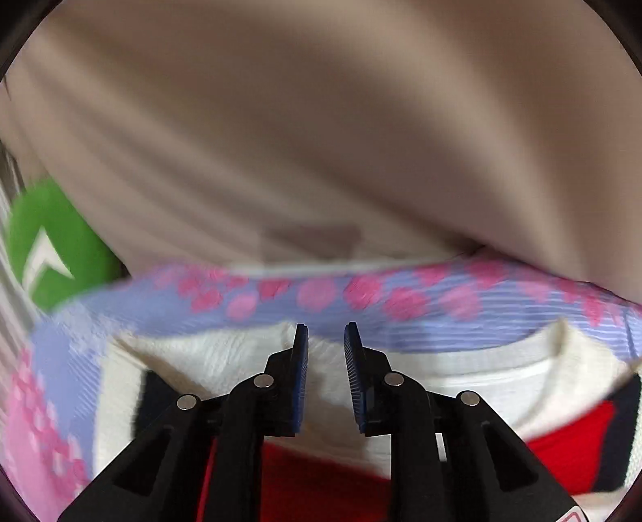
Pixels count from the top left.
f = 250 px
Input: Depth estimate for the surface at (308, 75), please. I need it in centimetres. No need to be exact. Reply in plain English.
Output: Looks like 12cm.
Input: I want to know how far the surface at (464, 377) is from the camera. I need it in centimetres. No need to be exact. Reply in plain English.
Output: Roughly 13cm.
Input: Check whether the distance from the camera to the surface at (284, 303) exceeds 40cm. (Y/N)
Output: N
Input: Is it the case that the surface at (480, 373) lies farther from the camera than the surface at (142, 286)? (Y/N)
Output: N
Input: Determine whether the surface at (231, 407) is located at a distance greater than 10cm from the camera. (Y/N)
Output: N
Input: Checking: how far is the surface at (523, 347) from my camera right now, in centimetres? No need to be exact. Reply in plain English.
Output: 13cm or so.
